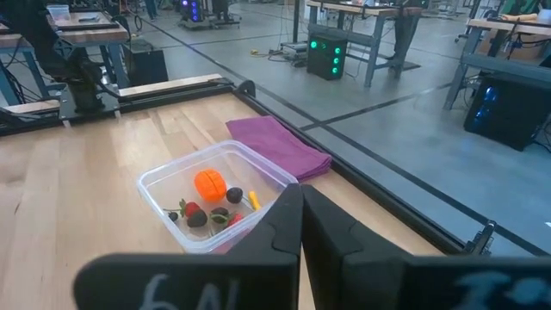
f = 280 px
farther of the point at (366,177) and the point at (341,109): The point at (341,109)
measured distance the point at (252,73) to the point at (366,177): 11.2 feet
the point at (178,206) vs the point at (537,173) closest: The point at (178,206)
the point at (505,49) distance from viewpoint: 8.7 feet
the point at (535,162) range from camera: 7.0 feet
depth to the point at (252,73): 12.1 feet
